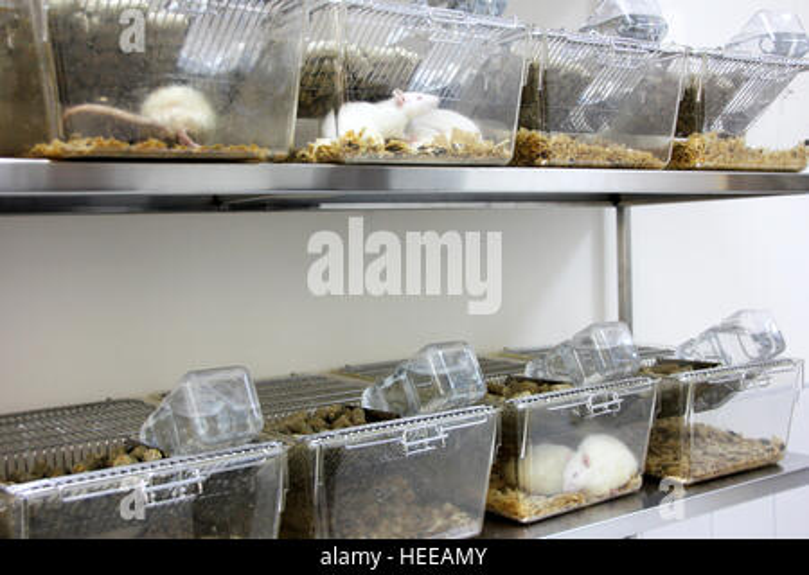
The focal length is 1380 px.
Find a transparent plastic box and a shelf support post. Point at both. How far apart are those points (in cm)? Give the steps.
Transparent plastic box: pixel (385, 471), depth ≈ 179.3 cm
Shelf support post: pixel (626, 265), depth ≈ 270.7 cm
Gap across the image ≈ 54.0 cm
Depth gap = 270.7 − 179.3 = 91.4 cm
Total distance = √(gap across the image² + depth gap²) = √(54.0² + 91.4²) = 106.2 cm
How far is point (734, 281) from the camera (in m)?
2.94
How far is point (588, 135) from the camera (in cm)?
205.7
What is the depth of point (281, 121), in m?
1.75
